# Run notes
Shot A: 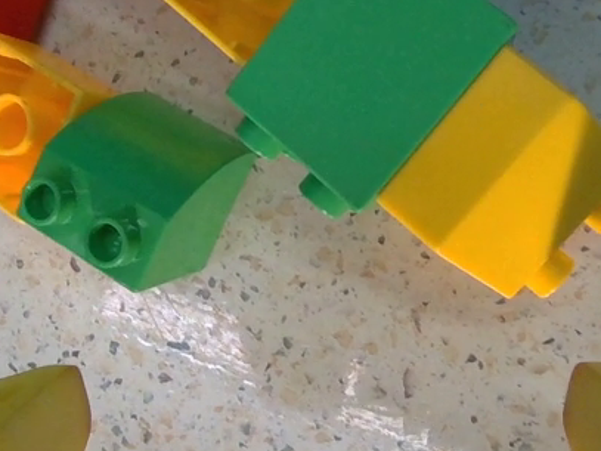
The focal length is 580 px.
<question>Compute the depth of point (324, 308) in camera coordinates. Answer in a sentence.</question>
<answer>The estimated depth of point (324, 308) from the camera is 13 cm.</answer>
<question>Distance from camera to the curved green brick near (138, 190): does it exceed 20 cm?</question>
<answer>No.</answer>
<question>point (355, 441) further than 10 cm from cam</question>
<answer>Yes.</answer>
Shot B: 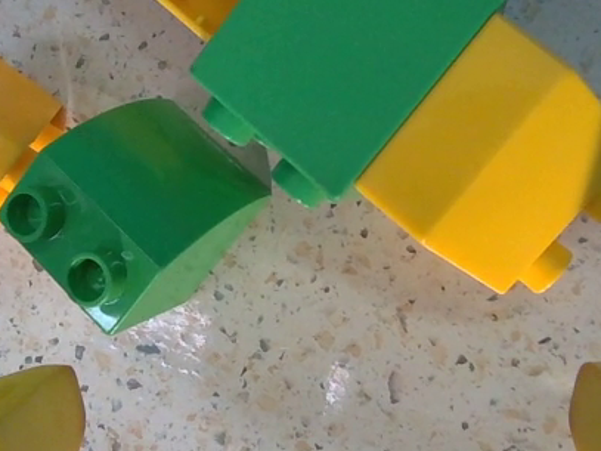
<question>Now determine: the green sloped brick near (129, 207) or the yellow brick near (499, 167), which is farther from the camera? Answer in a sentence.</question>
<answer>Checking the green sloped brick near (129, 207) against the yellow brick near (499, 167), the farther from the camera turns out to be the green sloped brick.</answer>
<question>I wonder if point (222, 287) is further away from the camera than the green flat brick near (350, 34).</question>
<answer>Yes.</answer>
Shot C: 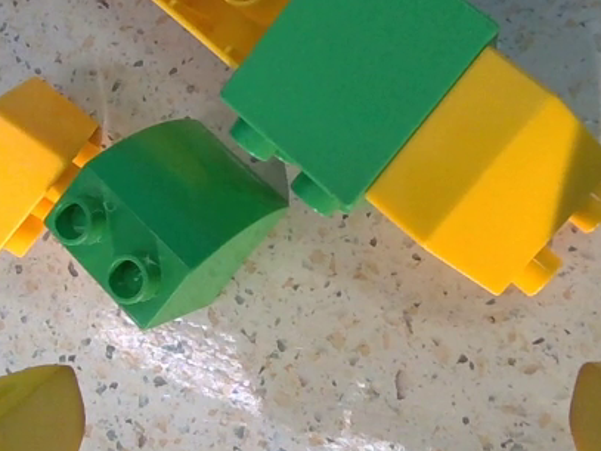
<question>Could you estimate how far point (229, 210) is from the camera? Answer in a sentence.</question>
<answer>The photo places point (229, 210) at a depth of 12 cm.</answer>
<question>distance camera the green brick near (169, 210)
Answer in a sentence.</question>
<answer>The camera sees the green brick near (169, 210) at a depth of 11 cm.</answer>
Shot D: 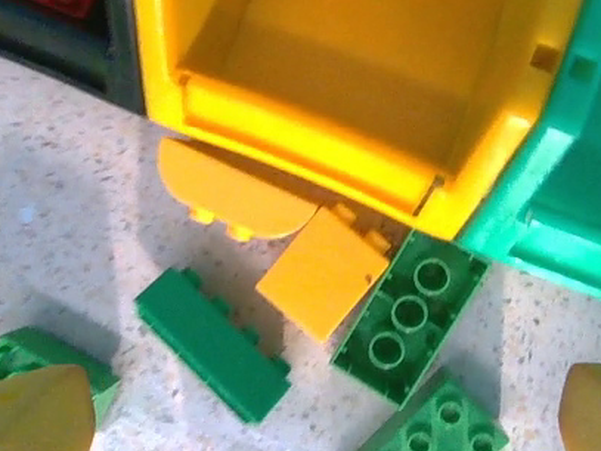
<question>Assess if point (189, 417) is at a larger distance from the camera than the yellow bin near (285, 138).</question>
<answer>Yes.</answer>
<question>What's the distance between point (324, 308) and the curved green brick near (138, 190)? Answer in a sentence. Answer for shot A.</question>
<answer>Point (324, 308) and the curved green brick near (138, 190) sit about 5 cm from each other.</answer>
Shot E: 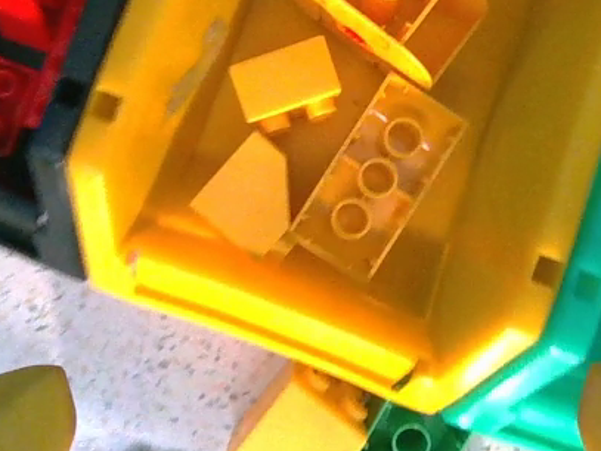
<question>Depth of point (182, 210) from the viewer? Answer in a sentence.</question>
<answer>Point (182, 210) has a depth from the camera of 20 cm.</answer>
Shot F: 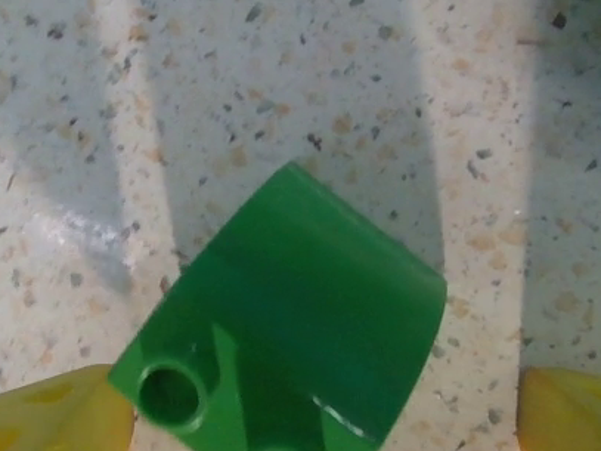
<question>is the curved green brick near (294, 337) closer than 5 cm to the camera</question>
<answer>No.</answer>
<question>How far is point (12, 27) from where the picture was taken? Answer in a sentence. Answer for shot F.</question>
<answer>By my estimate, point (12, 27) is 10 cm from the camera.</answer>
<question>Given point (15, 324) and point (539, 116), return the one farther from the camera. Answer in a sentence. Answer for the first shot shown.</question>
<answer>Of point (15, 324) and point (539, 116), the one sitting further away is point (15, 324).</answer>
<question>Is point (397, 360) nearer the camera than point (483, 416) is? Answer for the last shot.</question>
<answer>Yes.</answer>
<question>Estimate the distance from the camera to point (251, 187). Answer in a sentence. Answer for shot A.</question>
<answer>From the lens, point (251, 187) is about 13 cm away.</answer>
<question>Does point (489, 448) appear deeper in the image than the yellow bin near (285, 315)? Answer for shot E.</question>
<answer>Yes.</answer>
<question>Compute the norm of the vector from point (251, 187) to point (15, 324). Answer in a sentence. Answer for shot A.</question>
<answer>distance from point (251, 187) to point (15, 324) is roughly 8 cm</answer>
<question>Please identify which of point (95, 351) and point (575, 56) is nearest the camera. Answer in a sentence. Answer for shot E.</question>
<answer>Between point (95, 351) and point (575, 56), the lens is nearest to point (575, 56).</answer>
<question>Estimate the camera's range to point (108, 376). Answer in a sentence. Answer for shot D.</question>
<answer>Point (108, 376) lies at roughly 25 cm from the camera.</answer>
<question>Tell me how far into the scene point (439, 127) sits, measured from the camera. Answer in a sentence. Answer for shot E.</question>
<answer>The distance from the camera to point (439, 127) is 19 cm.</answer>
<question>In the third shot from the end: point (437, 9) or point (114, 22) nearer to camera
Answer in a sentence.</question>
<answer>For point (437, 9) versus point (114, 22), closer to the camera is point (114, 22).</answer>
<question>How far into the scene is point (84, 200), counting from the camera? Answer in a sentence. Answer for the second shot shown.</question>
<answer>By my estimate, point (84, 200) is 10 cm from the camera.</answer>
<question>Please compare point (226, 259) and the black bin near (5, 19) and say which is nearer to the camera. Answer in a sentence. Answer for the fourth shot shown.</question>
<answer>Measured from the camera, the closer of point (226, 259) and the black bin near (5, 19) is the black bin near (5, 19).</answer>
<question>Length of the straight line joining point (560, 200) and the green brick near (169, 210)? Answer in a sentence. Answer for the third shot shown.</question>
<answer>In the real scene, point (560, 200) and the green brick near (169, 210) are separated by 7 cm, point to point.</answer>
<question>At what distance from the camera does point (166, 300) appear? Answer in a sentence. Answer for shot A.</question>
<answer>The camera sees point (166, 300) at a depth of 14 cm.</answer>
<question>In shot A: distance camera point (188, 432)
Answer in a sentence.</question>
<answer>From where the picture was taken, point (188, 432) is about 14 cm away.</answer>
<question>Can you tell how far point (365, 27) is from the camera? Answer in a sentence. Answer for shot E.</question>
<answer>The depth of point (365, 27) is 17 cm.</answer>
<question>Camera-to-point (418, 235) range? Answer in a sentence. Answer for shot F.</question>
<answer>In camera coordinates, point (418, 235) has a depth of 9 cm.</answer>
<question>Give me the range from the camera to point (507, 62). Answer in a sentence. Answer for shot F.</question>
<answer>Relative to the camera, point (507, 62) sits at a depth of 8 cm.</answer>
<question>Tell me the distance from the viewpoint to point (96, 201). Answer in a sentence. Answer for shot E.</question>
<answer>By my estimate, point (96, 201) is 15 cm from the camera.</answer>
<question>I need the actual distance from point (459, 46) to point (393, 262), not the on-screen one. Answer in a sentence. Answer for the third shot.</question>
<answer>The distance from point (459, 46) to point (393, 262) is 5 cm.</answer>
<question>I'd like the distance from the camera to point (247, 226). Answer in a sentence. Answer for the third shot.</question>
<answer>The distance between the lens and point (247, 226) is 12 cm.</answer>
